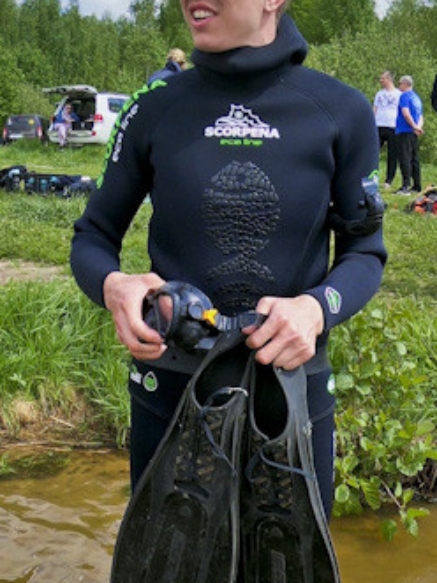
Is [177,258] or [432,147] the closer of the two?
[177,258]

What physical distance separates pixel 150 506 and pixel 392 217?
31.9ft

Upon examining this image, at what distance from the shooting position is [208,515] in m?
2.45

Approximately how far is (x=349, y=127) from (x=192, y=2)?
0.51 metres

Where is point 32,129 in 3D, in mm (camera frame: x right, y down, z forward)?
(-6687, -5840, 34241)

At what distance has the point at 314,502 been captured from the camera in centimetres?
245

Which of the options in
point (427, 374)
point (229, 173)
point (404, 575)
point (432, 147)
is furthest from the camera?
point (432, 147)

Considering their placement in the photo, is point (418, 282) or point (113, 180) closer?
point (113, 180)

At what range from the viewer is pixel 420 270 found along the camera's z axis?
8.36 metres

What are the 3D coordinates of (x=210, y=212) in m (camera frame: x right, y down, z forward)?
(-0.02, -0.20, 2.40)

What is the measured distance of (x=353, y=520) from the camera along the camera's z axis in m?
4.60

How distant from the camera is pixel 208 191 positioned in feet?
7.84

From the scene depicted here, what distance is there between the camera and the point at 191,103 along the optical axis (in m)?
2.44

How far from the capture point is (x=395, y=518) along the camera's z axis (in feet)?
15.0

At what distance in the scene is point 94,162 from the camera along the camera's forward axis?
76.8 feet

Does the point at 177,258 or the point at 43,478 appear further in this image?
the point at 43,478

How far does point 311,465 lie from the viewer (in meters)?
2.45

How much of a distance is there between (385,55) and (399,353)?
25.6 m

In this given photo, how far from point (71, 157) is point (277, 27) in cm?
2344

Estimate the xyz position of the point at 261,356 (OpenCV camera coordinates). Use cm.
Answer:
(10, 14, 222)

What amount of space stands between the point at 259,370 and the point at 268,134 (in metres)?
0.59

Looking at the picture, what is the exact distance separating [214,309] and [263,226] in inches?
9.5

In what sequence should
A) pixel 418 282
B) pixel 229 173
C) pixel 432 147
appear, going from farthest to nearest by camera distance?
pixel 432 147 > pixel 418 282 > pixel 229 173
